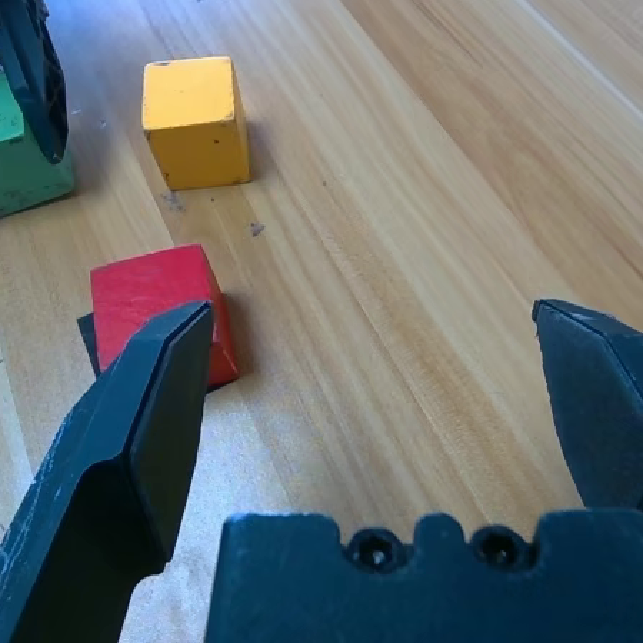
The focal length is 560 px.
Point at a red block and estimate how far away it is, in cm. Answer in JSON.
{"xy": [137, 289], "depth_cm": 19.7}
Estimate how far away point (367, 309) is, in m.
0.232
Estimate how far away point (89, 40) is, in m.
0.317
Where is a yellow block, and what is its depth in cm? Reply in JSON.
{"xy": [195, 122], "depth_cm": 23.0}
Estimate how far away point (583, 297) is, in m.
0.230
